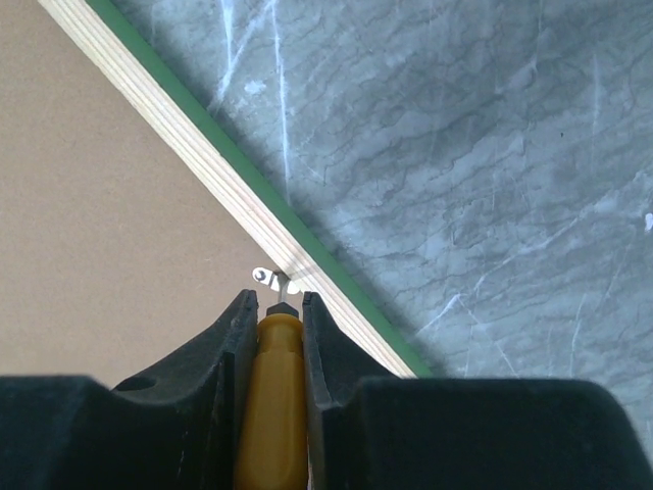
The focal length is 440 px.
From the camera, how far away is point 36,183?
20.3cm

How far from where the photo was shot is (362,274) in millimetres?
218

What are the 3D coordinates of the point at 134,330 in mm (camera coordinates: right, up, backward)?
(-105, -46, -234)

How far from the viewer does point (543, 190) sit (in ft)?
0.632

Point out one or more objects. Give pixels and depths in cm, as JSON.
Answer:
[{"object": "yellow-handled screwdriver", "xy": [273, 409], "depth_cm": 9.4}]

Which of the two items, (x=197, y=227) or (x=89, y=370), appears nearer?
(x=197, y=227)

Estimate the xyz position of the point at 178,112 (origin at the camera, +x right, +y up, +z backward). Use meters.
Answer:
(-0.061, 0.054, -0.178)

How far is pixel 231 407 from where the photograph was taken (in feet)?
0.255

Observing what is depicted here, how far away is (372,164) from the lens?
19.4cm

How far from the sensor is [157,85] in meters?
0.174

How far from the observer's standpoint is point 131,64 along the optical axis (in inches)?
6.75

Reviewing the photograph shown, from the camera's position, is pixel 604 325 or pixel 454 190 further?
pixel 604 325

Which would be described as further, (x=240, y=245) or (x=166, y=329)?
(x=166, y=329)

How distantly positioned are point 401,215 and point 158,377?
148mm

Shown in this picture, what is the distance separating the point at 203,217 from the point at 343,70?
0.089 meters

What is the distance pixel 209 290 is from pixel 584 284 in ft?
0.578

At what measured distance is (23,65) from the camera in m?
0.180

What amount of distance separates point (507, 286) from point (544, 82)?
91mm
